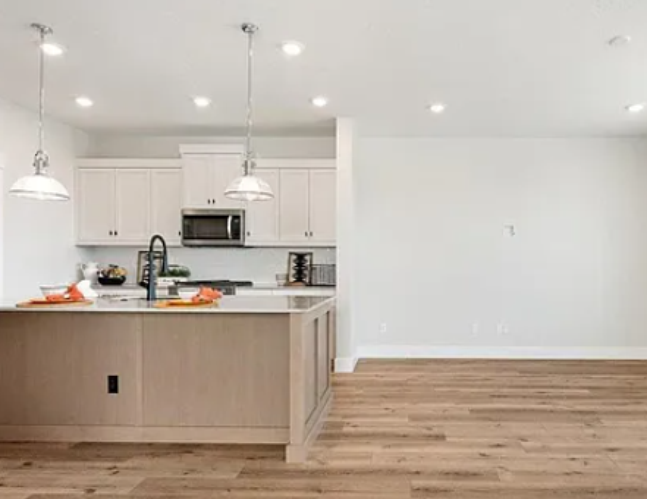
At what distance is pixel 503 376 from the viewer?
557cm

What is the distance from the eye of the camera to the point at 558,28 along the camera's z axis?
12.1 ft

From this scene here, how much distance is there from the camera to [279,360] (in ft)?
11.3

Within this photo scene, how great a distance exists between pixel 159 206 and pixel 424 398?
3.76 m

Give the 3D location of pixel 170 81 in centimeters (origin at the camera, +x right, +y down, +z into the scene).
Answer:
(-126, -139, 491)

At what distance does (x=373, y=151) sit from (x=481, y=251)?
176 centimetres

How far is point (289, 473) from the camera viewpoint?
118 inches

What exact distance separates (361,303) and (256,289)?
1319 mm

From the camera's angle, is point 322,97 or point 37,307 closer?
point 37,307

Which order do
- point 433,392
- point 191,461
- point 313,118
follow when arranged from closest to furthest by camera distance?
point 191,461, point 433,392, point 313,118

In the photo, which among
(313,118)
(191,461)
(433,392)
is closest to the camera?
(191,461)

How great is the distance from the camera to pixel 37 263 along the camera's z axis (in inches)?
235

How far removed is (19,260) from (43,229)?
0.50m

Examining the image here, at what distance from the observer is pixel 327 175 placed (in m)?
6.42

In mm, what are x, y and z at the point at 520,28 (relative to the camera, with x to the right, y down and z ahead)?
(1248, -1395, 3690)

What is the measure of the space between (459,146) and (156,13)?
4219 millimetres

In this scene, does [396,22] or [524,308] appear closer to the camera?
[396,22]

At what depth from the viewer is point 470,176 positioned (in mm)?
6862

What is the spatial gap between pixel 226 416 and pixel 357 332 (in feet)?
11.2

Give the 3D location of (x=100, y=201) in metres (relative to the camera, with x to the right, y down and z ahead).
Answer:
(-2.53, -0.54, 6.70)

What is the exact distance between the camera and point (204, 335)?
137 inches

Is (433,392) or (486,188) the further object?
(486,188)

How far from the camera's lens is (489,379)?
5423 millimetres
